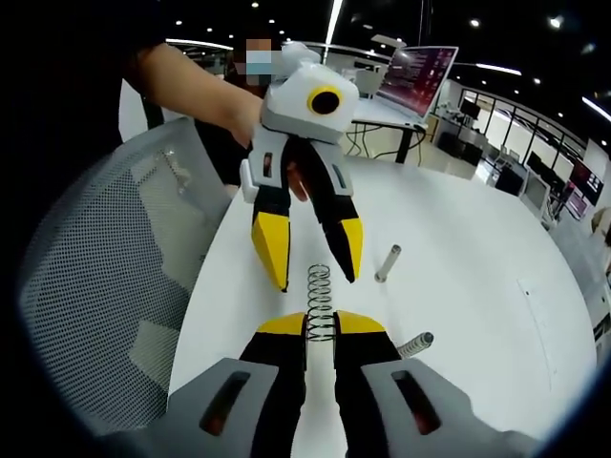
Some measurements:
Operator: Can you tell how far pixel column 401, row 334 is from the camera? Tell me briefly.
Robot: Maybe 18.8 centimetres.
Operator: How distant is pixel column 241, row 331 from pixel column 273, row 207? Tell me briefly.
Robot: Around 13.7 centimetres.
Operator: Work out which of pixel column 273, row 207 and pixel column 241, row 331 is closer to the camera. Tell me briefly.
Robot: Closer: pixel column 273, row 207
